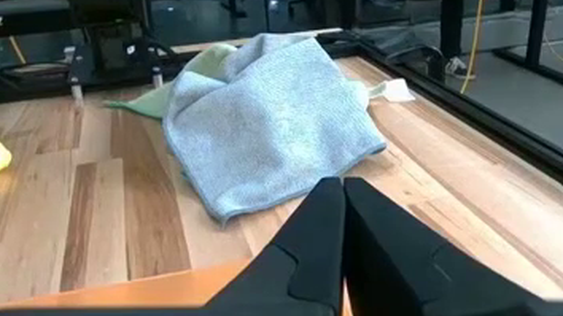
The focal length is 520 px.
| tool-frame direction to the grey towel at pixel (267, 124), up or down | down |
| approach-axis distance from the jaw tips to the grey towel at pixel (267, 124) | 33.0cm |
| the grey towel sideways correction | 3.5cm left |
